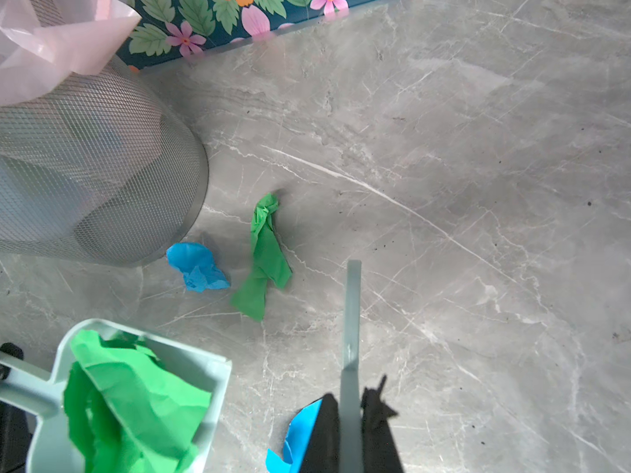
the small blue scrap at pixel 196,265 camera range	36 centimetres
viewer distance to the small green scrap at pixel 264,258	35 centimetres
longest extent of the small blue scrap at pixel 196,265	7 centimetres
